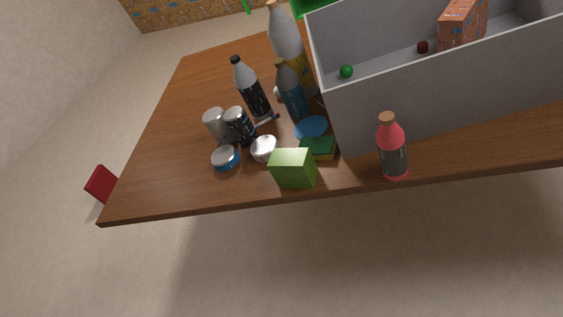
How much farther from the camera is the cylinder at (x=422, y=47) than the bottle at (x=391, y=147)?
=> 31.5 centimetres
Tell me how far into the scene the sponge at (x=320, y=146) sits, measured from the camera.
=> 84.5 centimetres
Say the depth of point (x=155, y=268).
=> 164.6 centimetres
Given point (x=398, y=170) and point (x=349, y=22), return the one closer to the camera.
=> point (x=398, y=170)
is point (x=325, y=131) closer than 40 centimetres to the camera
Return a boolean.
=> false
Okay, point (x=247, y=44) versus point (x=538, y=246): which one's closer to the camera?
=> point (x=538, y=246)
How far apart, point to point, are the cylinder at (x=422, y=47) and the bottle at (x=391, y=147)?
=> 48.6 centimetres
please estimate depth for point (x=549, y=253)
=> 109.2 centimetres
